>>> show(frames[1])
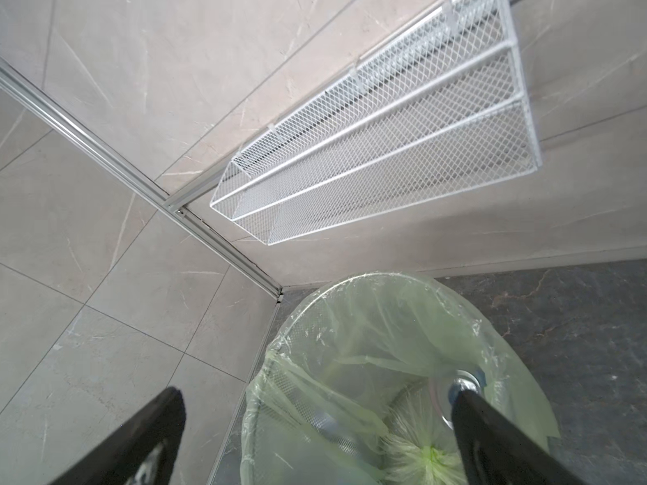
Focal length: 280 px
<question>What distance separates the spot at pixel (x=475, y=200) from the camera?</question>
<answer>Around 458 mm.</answer>
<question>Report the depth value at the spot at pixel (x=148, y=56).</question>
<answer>Approximately 430 mm.</answer>
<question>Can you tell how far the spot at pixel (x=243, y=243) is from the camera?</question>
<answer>Roughly 817 mm from the viewpoint.</answer>
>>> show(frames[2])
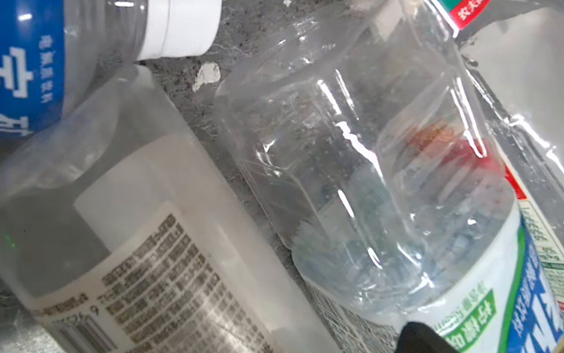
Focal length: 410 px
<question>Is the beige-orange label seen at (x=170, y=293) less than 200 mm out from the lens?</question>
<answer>yes</answer>
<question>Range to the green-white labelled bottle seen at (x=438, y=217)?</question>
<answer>129 mm from the camera.</answer>
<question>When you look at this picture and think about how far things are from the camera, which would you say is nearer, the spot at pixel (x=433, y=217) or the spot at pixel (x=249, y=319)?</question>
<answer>It looks like the spot at pixel (x=249, y=319) is nearer.</answer>
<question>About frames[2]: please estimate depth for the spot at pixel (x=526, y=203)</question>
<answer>Looks like 171 mm.</answer>
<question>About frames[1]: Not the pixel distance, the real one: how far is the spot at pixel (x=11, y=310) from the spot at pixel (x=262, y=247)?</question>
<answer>Around 513 mm.</answer>
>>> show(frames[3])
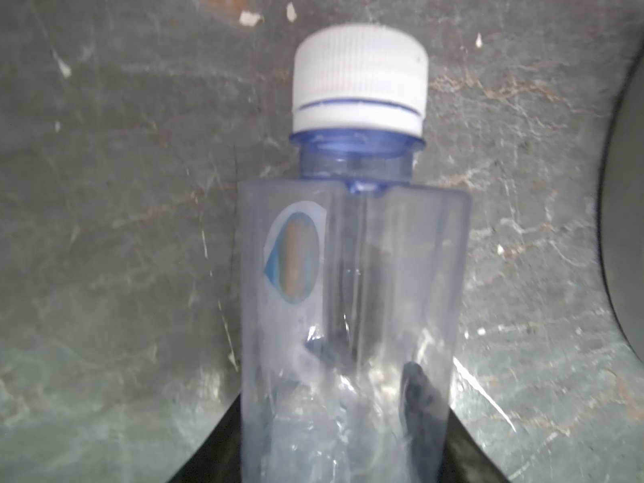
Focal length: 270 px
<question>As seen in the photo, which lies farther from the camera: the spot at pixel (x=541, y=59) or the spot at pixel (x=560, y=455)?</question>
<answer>Looks like the spot at pixel (x=560, y=455).</answer>
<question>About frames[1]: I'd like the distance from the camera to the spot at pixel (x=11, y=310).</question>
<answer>It's roughly 510 mm from the lens.</answer>
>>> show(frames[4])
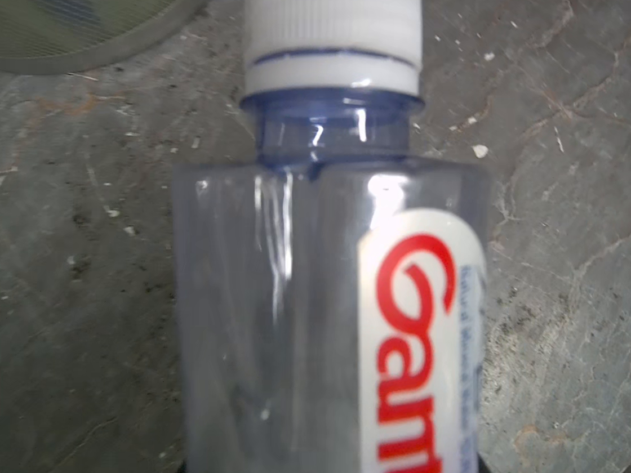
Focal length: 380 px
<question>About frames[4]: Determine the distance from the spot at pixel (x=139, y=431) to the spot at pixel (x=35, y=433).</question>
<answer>Roughly 46 mm in a straight line.</answer>
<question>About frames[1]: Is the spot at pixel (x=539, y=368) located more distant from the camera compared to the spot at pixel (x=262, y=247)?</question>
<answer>no</answer>
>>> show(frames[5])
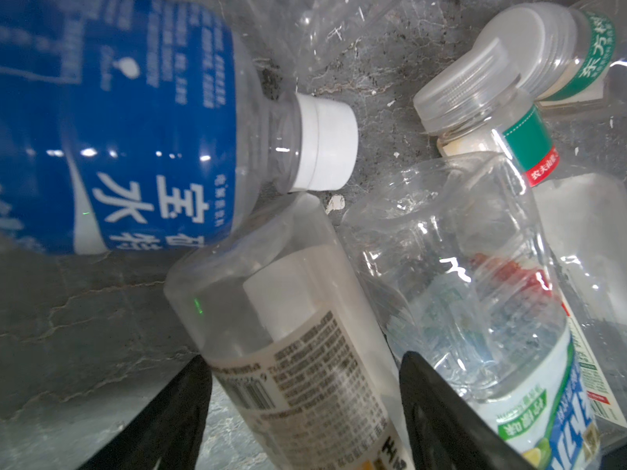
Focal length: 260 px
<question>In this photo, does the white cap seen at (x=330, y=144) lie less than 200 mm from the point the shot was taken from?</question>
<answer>yes</answer>
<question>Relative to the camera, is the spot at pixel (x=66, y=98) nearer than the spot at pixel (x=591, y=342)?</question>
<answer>yes</answer>
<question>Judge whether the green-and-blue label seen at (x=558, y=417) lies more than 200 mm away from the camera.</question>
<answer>no</answer>
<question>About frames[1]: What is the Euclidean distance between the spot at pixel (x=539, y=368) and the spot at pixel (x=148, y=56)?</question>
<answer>They're about 742 mm apart.</answer>
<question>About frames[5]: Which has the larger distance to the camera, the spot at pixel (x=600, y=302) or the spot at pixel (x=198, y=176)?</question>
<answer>The spot at pixel (x=600, y=302) lies farther out.</answer>
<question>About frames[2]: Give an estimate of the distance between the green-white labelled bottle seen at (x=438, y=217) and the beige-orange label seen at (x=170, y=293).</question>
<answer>About 78 mm, straight-line.</answer>
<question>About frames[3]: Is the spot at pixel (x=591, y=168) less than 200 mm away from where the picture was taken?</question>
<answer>yes</answer>
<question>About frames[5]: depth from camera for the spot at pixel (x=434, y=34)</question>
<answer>Close to 149 mm.</answer>
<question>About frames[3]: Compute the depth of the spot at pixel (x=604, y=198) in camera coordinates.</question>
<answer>Approximately 112 mm.</answer>
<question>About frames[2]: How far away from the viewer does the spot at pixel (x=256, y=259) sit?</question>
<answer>109 mm.</answer>
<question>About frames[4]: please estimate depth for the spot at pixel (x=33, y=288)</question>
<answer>I'd say 196 mm.</answer>
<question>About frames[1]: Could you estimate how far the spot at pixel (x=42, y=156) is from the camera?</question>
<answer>It's 578 mm away.</answer>
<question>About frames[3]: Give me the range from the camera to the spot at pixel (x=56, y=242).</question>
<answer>Approximately 94 mm.</answer>
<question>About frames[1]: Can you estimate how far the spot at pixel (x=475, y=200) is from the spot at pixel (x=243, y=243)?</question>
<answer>roughly 610 mm</answer>
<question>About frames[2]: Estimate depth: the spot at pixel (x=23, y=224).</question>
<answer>Depth: 78 mm.</answer>
